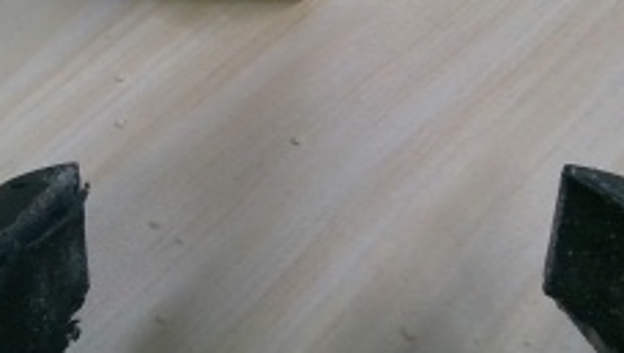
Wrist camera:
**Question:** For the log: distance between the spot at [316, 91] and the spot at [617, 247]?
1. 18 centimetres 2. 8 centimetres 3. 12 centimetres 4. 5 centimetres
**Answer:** 2.

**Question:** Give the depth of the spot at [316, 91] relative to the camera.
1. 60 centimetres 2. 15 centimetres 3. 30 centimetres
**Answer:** 2.

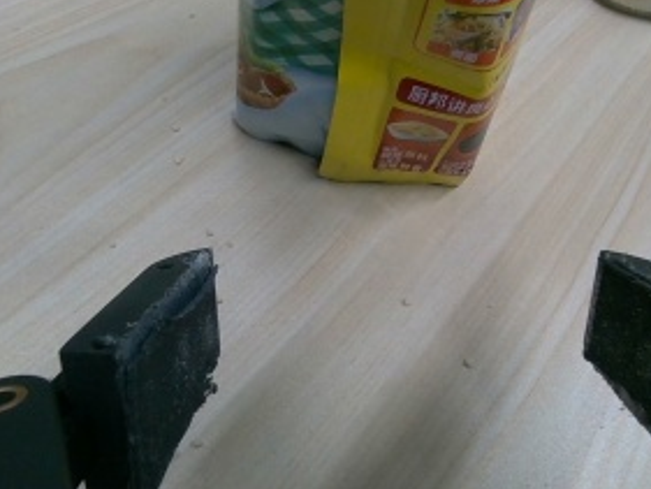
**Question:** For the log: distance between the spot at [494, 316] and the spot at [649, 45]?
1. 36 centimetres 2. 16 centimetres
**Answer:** 2.

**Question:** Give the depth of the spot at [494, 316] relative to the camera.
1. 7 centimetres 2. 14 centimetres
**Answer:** 2.

